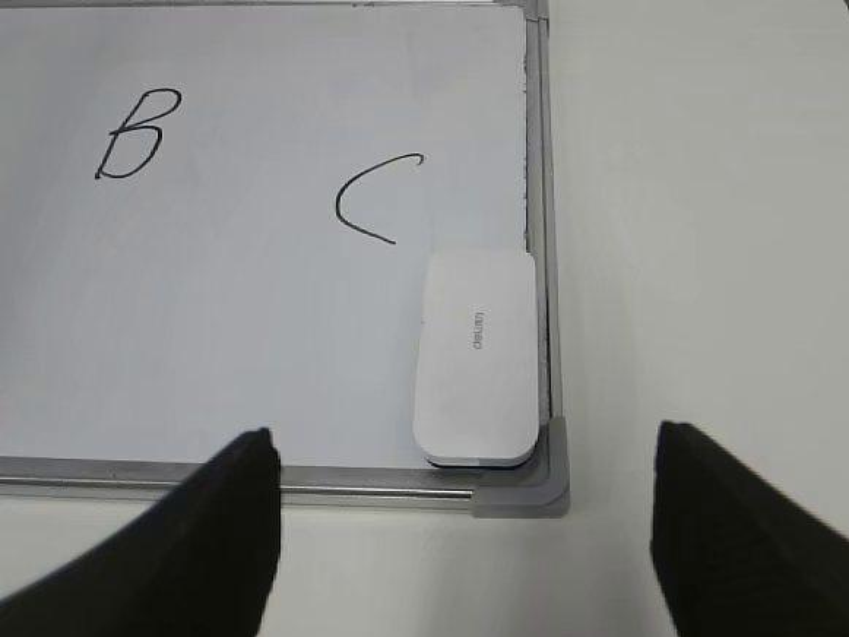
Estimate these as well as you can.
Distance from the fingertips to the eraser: 24.4 cm.
